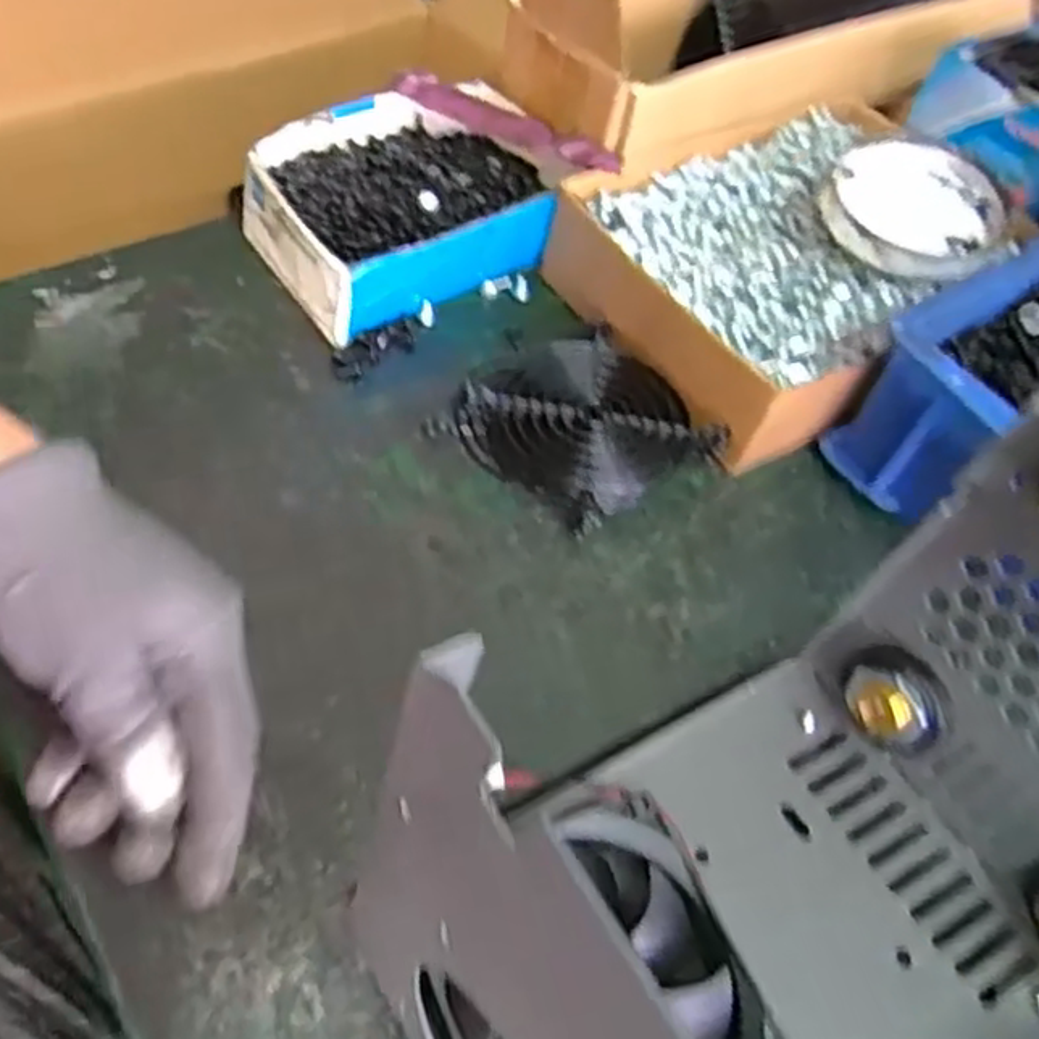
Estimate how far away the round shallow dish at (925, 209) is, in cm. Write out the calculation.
Edge pixels: (818, 209), (1007, 210)
Actual span ~ 9.7 cm
Span in the image = sqrt((1007 - 818)**2 + (210 - 209)**2) = 189 px
Focal length ~ 990 px
Depth = focal length * actual span / span in the image = 990 * 9.7 / 189 = 50.8 cm
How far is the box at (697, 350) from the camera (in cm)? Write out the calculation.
Edge pixels: (736, 125), (736, 473)
Actual span ~ 18.0 cm
Span in the image = 473 - 125 = 348 px
Depth = focal length * actual span / span in the image = 990 * 18.0 / 348 = 51.2 cm
